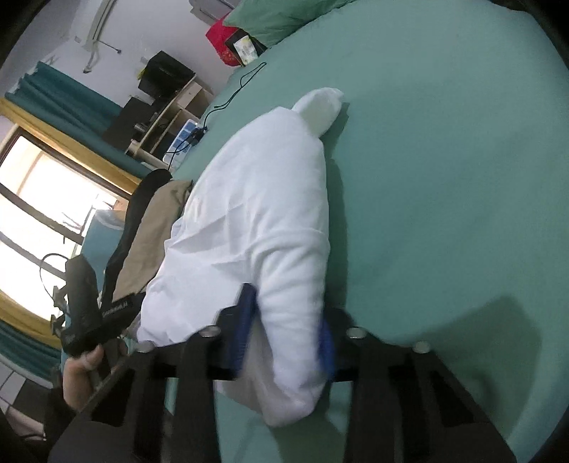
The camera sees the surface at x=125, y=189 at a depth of 129.4 centimetres.
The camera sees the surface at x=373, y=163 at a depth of 12.6 centimetres.
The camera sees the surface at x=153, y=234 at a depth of 34.3 centimetres.
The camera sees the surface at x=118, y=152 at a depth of 115.1 centimetres.
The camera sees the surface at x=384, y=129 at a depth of 13.0 centimetres.
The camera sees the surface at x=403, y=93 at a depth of 12.9 centimetres.
